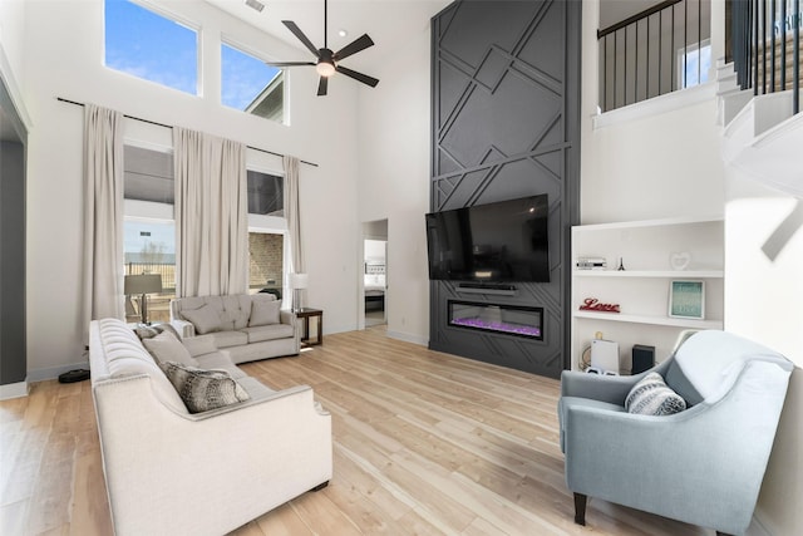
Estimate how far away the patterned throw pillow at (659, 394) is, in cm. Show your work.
Opposite edges: (624, 402), (686, 402)
True size: about 31.9 cm
Size in the image = 686 - 624 = 62 px
Focal length: about 330 px
Distance from the camera = focal length * true size / size in the image = 330 * 31.9 / 62 = 169.8 cm
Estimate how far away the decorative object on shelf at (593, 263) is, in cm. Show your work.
Opposite edges: (575, 263), (607, 263)
True size: about 35.4 cm
Size in the image = 607 - 575 = 32 px
Distance from the camera = focal length * true size / size in the image = 330 * 35.4 / 32 = 365.1 cm
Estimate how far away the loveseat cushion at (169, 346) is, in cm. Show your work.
Opposite edges: (142, 340), (195, 365)
True size: about 43.3 cm
Size in the image = sqrt((195 - 142)^2 + (365 - 340)^2) = 59 px
Distance from the camera = focal length * true size / size in the image = 330 * 43.3 / 59 = 242.2 cm
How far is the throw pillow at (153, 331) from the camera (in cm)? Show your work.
Opposite edges: (134, 332), (177, 332)
True size: about 36.8 cm
Size in the image = 177 - 134 = 43 px
Distance from the camera = focal length * true size / size in the image = 330 * 36.8 / 43 = 282.4 cm
